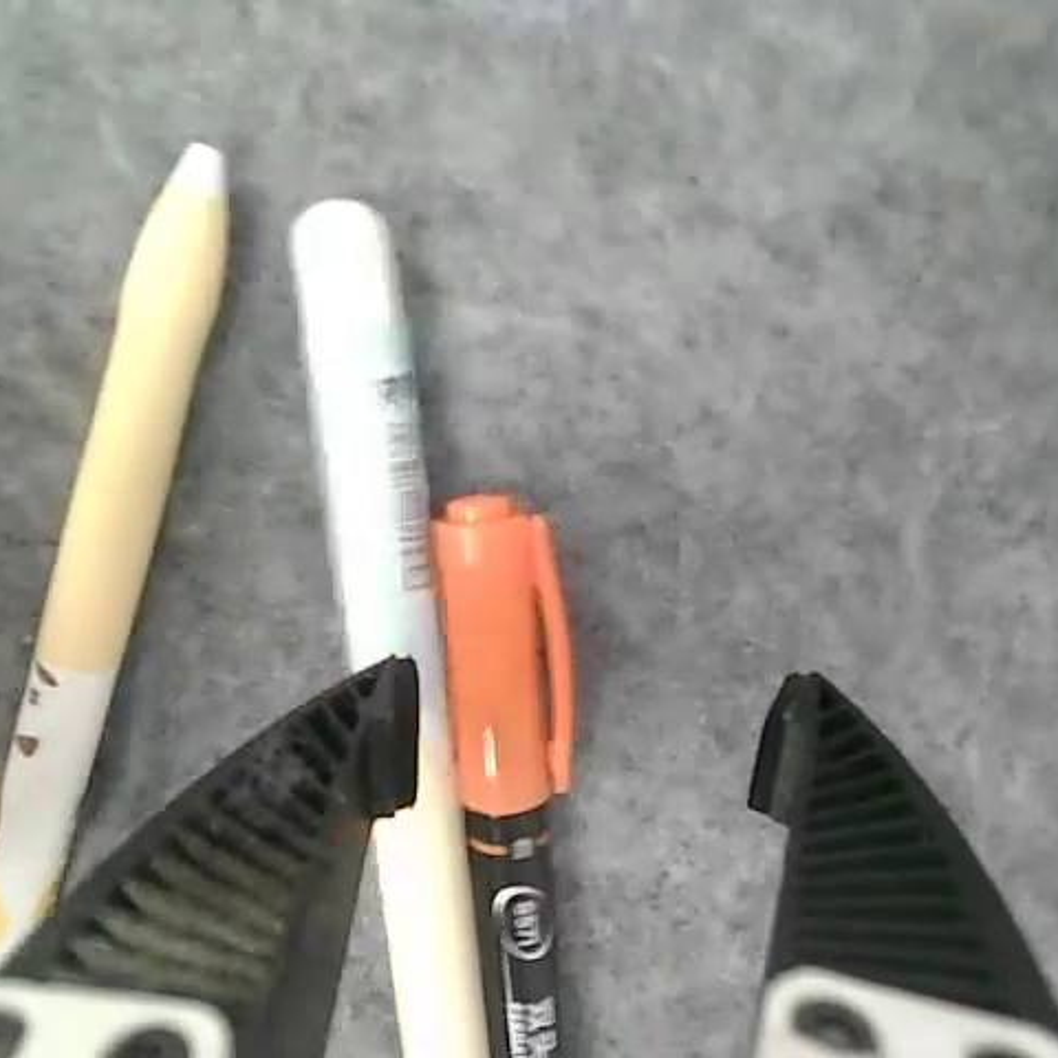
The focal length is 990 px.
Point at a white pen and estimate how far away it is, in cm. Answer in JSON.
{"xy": [358, 419], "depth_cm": 12.8}
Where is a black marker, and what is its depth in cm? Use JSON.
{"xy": [519, 962], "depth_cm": 13.5}
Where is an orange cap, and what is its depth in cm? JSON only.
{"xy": [505, 638], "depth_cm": 12.8}
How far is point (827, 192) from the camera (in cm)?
13.1
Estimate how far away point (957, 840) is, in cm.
9.4
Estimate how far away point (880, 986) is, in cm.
7.9
